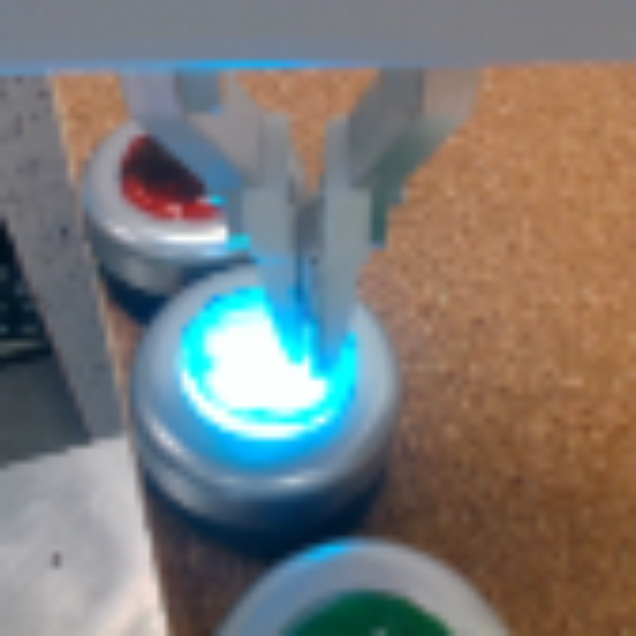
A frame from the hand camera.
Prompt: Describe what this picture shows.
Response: A gripper's closed fingers are touching a brightly glowing blue button in a silver housing, with a red button and a green button on either side of it on a speckled brown surface.

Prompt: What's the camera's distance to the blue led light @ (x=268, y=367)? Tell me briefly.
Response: Relative to the camera, the blue led light @ (x=268, y=367) sits at a depth of 7.2 inches.

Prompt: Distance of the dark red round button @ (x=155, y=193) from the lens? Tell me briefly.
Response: From the lens, the dark red round button @ (x=155, y=193) is about 9.1 inches away.

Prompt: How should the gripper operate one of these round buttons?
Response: Press straight down with closed fingers.

